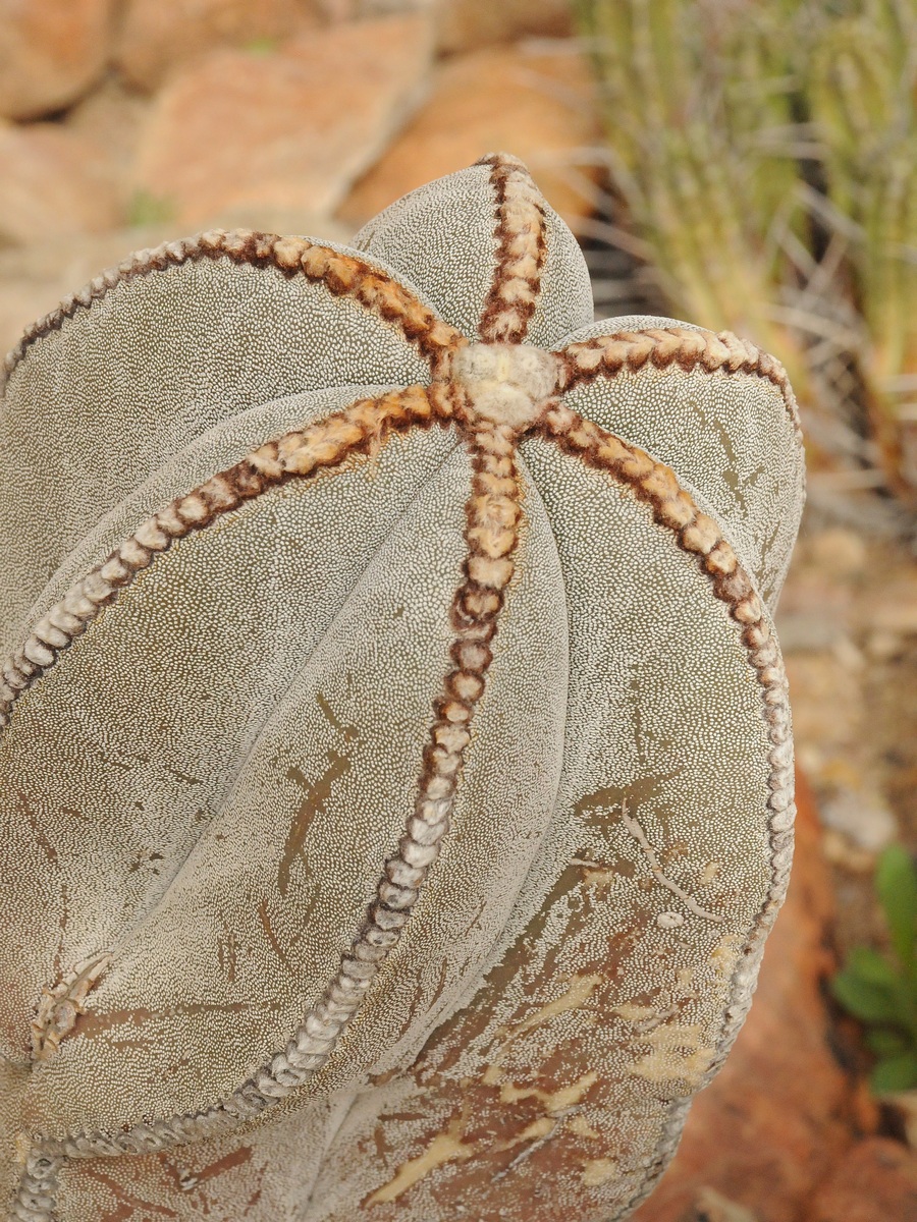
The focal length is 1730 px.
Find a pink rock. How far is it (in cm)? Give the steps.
Location: (281, 120)
Edge pixels: (135, 183), (428, 54)
Apparent span = √((428 - 135)² + (183 - 54)²) = 320 px
Physical span ≈ 19.0 cm
Depth = focal length × physical span / apparent span = 1730 × 19.0 / 320 = 102.7 cm
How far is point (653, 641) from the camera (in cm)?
44.8
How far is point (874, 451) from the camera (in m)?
0.824
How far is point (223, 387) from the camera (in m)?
0.461
